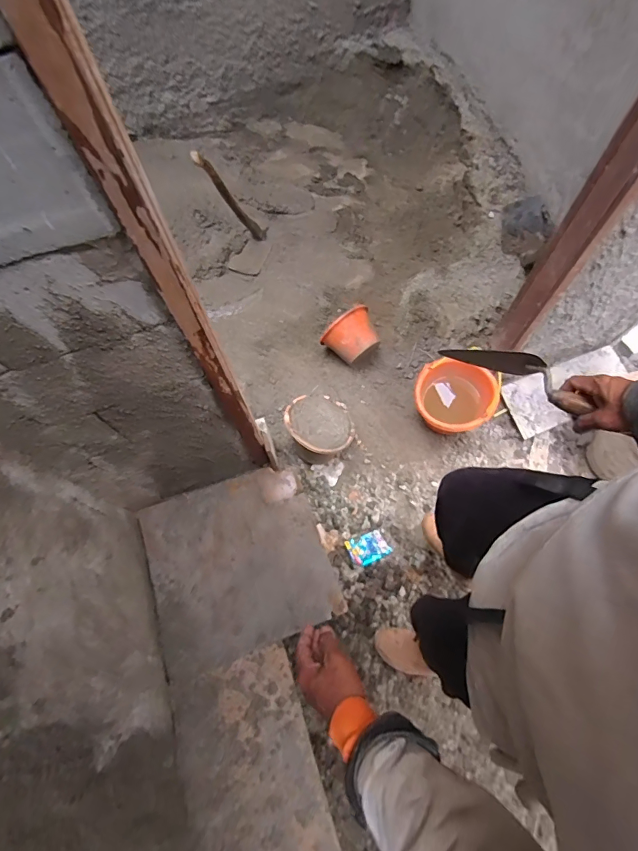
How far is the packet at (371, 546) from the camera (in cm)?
147.4
